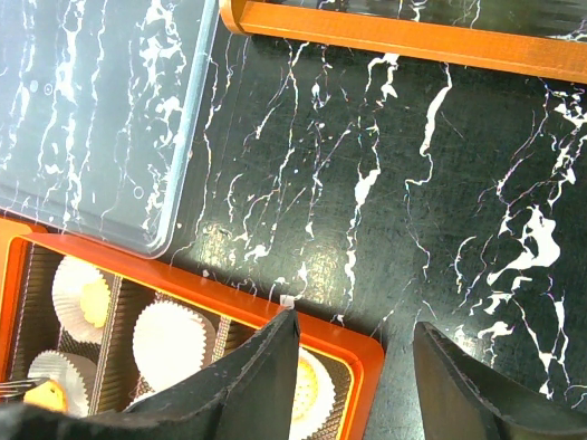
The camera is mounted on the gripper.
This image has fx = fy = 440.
**Question:** Estimate the left/right move needed to align the gripper with the white paper liner at x=174, y=337.
**Answer:** Left by 13.8 cm

**Question:** Is the gripper going to be short of the white paper liner at x=174, y=337 even after moving 4.1 cm in the direction it points?
**Answer:** Yes

